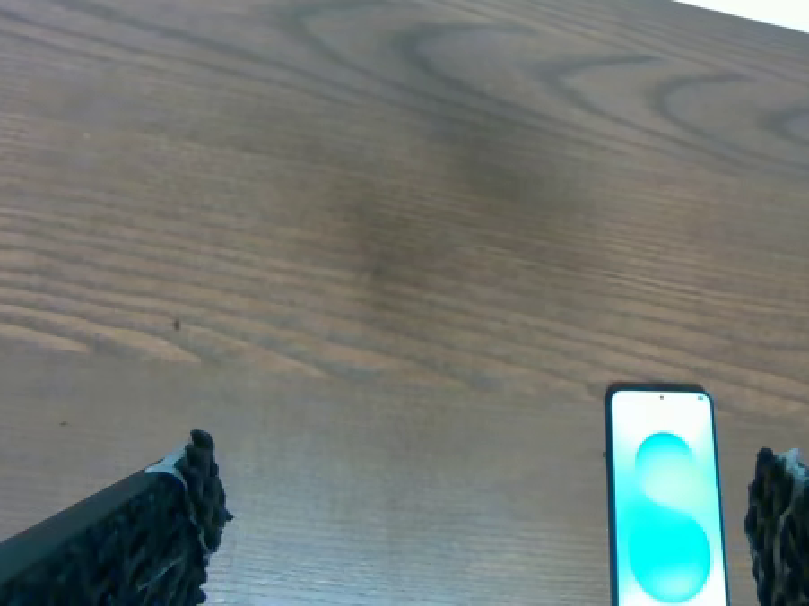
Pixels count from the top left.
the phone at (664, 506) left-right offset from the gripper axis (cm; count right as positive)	11.0
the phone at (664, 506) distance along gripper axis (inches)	7.9
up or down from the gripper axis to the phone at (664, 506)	down
